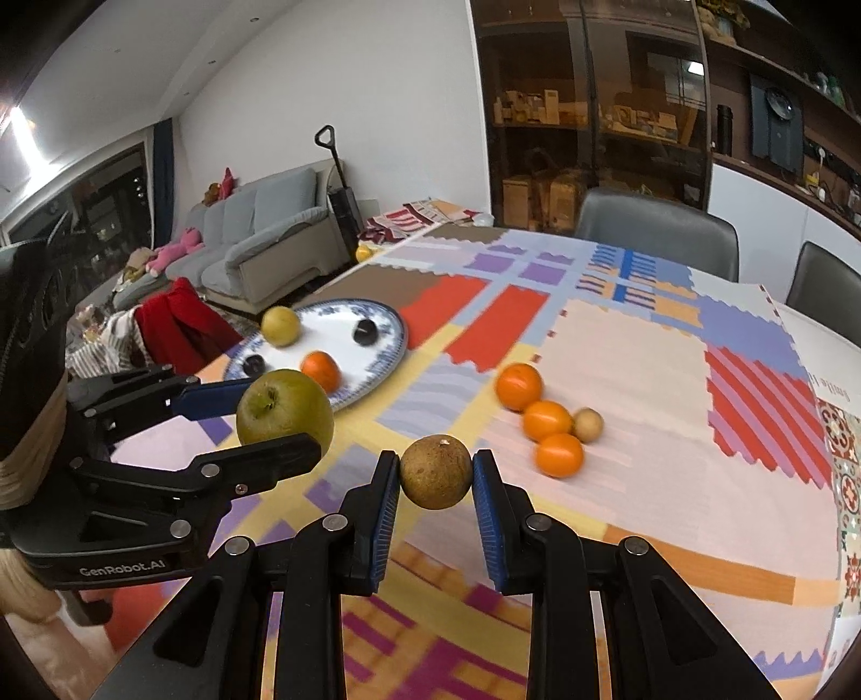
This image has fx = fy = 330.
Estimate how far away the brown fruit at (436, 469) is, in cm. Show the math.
Physical span ~ 2.7 cm
Endpoints: (436, 434), (436, 509)
Span in pixels = 509 - 434 = 75 px
Depth = focal length * physical span / span in pixels = 330 * 2.7 / 75 = 11.9 cm
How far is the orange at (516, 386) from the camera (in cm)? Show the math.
Physical span ~ 3.8 cm
Endpoints: (499, 399), (538, 372)
Span in pixels = sqrt((538 - 499)**2 + (399 - 372)**2) = 47 px
Depth = focal length * physical span / span in pixels = 330 * 3.8 / 47 = 26.7 cm
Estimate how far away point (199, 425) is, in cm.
29.4
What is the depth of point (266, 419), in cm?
13.2
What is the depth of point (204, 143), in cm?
237.2
